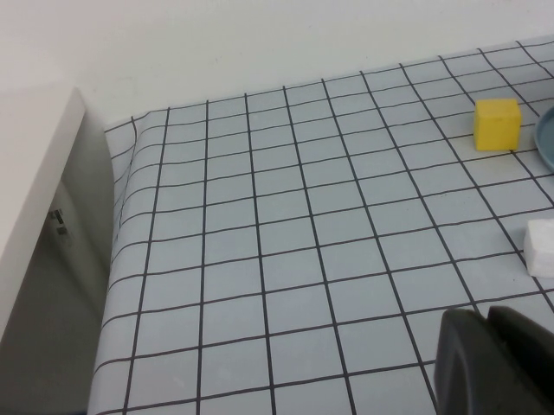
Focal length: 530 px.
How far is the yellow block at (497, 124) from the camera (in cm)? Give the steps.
Actual size ≈ 5.1 cm
Edge pixels: (497, 99), (497, 150)
Size in pixels = 150 - 99 = 51 px
Distance from the camera = focal length × actual size / size in pixels = 530 × 5.1 / 51 = 53.0 cm
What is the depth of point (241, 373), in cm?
37.6
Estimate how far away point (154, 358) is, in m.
0.397
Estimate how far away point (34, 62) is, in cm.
67.8
